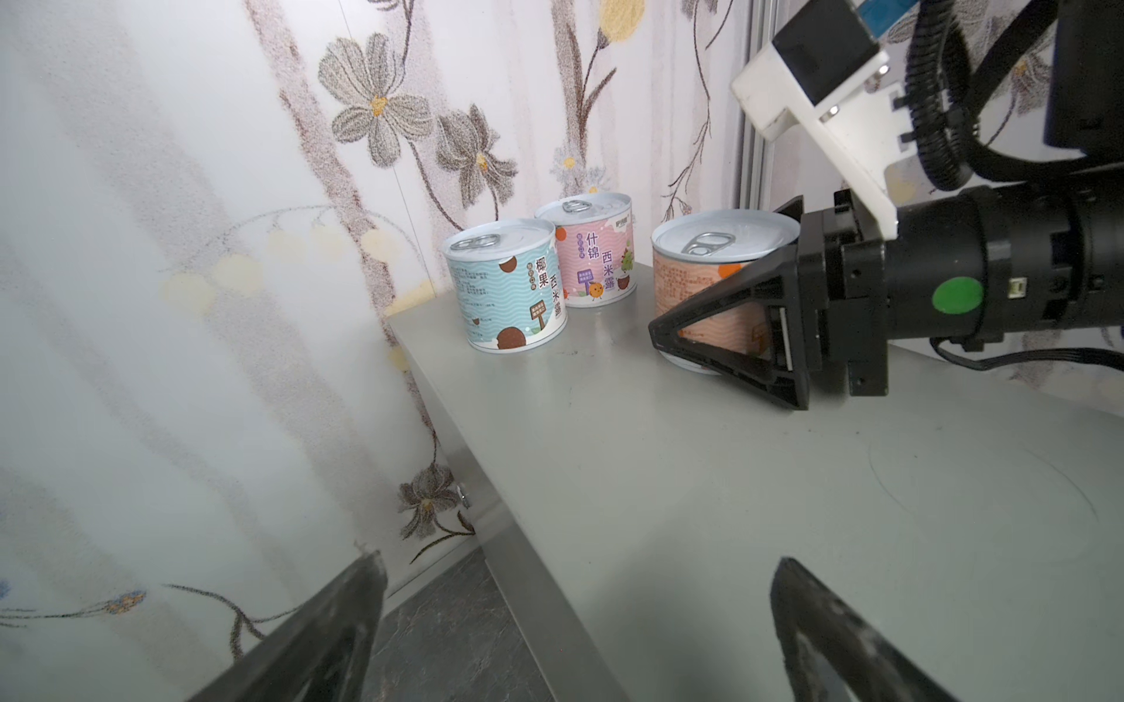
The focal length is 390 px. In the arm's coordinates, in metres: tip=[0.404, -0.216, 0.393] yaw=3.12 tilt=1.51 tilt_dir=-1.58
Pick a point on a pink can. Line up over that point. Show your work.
Pink can: pixel (590, 220)
Spot straight below the gripper: (590, 656)
Error right in the picture ≈ 0.017 m
Error up in the picture ≈ 0.216 m
Picture right, in the arm's axes = (cos(yaw), sin(yaw)) = (cos(3.12), sin(3.12)) = (-1.000, 0.022)
Picture up, in the arm's axes = (-sin(yaw), cos(yaw)) = (-0.022, -1.000)
Move = error right * picture right + error up * picture up = 0.017 * (-1.000, 0.022) + 0.216 * (-0.022, -1.000) = (-0.022, -0.216) m
Goal = tip + move = (0.404, -0.216) + (-0.022, -0.216) = (0.382, -0.432) m
Distance to move = sqrt((-0.022)^2 + (-0.216)^2) = 0.217 m
Lined up already (within 0.02 m)? 0.217 >= 0.02, so no
